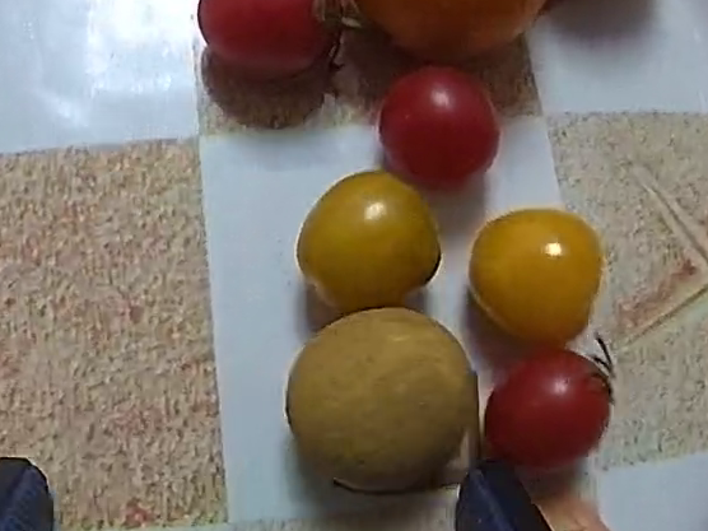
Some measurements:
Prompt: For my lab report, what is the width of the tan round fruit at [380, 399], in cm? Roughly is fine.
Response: 3

